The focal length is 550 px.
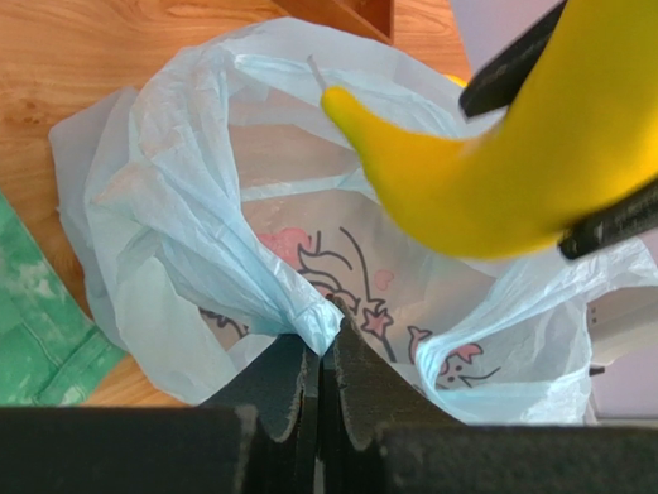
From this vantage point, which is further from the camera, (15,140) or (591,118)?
(15,140)

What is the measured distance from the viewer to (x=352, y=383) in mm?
88

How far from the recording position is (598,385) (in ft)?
2.98

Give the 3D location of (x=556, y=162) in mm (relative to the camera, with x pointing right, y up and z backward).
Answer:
(48, 18, -114)

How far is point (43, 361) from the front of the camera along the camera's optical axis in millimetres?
318

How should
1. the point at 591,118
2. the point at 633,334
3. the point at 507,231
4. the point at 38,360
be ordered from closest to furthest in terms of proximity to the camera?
the point at 591,118, the point at 507,231, the point at 38,360, the point at 633,334

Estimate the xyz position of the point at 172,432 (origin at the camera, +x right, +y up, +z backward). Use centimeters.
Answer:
(-0.9, -1.1, -3.3)

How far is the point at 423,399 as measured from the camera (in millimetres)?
82

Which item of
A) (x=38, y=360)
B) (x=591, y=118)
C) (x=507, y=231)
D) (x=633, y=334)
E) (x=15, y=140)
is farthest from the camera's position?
(x=633, y=334)

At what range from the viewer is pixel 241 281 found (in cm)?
11.9

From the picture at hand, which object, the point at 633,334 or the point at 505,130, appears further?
the point at 633,334

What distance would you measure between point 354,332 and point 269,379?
0.03m

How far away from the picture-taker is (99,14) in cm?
41.4

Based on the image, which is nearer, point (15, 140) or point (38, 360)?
point (38, 360)

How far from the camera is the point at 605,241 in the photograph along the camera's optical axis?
4.64 inches

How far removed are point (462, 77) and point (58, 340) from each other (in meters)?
0.71

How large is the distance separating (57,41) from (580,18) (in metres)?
0.39

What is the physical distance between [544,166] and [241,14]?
0.48 metres

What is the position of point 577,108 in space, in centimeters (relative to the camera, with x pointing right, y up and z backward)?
(4.8, 2.7, -10.5)

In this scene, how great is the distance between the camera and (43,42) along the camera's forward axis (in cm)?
37.9

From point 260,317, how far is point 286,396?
4.2 centimetres

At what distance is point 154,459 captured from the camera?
3.2cm

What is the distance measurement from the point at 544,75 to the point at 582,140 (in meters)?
0.02
